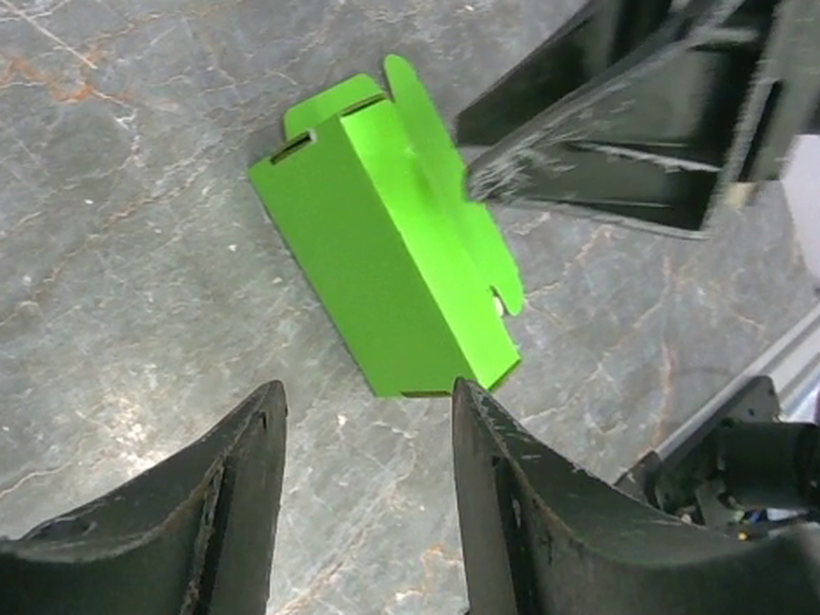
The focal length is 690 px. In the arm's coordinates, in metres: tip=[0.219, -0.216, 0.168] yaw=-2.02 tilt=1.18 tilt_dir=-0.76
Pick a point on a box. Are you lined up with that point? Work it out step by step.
Box: pixel (393, 247)
Where the gripper would land, going straight down: (141, 427)
Offset right in the picture ≈ 0.073 m
Offset up in the picture ≈ 0.068 m
Picture right, in the arm's axes = (cos(yaw), sin(yaw)) = (cos(-2.02), sin(-2.02)) = (-0.434, -0.901)
Picture up, in the arm's axes = (-sin(yaw), cos(yaw)) = (0.901, -0.434)
Move = offset right × picture right + offset up × picture up = 0.073 × (-0.434, -0.901) + 0.068 × (0.901, -0.434) = (0.030, -0.095) m
Goal = tip + move = (0.219, -0.216) + (0.030, -0.095) = (0.249, -0.311) m
Length of the move = √(0.030² + (-0.095)²) = 0.100 m
Lined up (within 0.02 m)? 0.100 ≥ 0.02, so no
